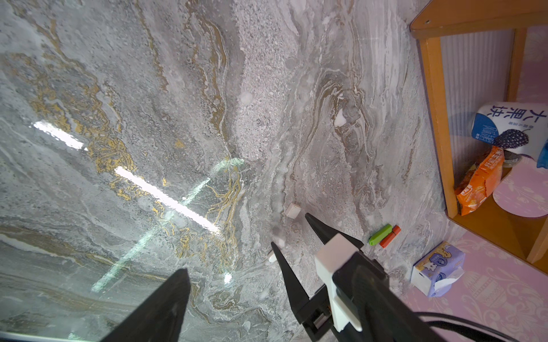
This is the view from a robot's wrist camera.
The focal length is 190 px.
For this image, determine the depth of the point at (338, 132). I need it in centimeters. 25.1
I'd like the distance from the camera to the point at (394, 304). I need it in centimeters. 6.9
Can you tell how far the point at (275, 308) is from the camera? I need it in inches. 14.0
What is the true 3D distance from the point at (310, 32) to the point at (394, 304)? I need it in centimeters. 20.7
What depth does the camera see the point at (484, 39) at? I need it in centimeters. 29.0
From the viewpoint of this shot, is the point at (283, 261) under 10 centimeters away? no
